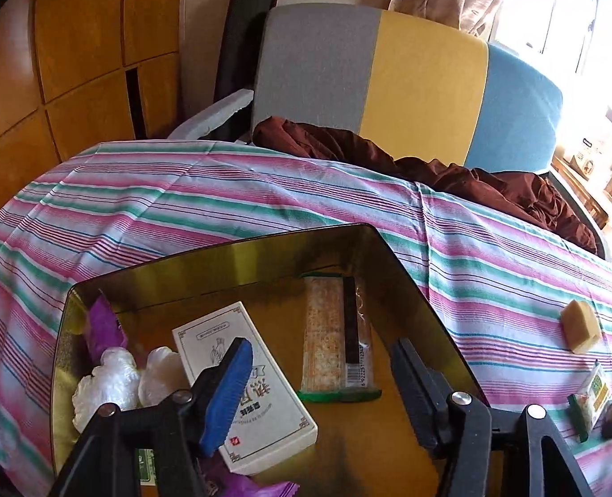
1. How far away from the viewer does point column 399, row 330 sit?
Close to 0.211 meters.
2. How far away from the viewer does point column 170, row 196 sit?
Close to 0.343 meters.
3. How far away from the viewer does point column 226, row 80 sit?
Close to 0.874 meters.
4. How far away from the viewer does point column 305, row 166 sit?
Close to 0.389 meters.
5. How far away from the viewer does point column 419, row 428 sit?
Close to 0.067 meters.
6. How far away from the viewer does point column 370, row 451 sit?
Close to 0.148 meters.
